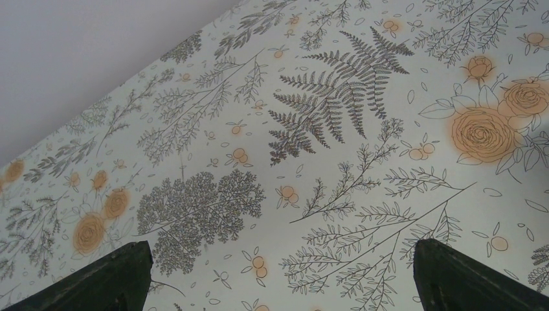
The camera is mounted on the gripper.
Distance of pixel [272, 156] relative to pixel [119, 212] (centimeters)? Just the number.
16.6
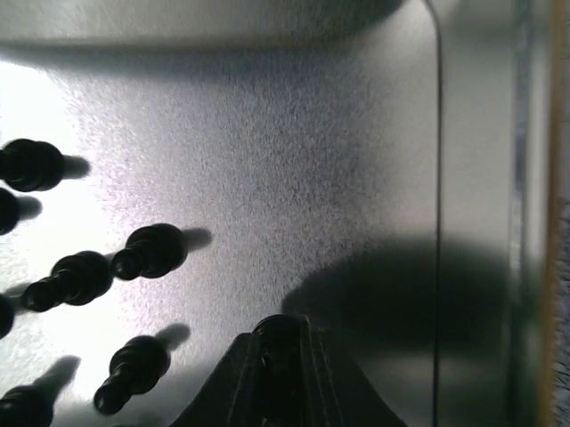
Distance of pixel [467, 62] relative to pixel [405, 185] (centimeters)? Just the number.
4.1
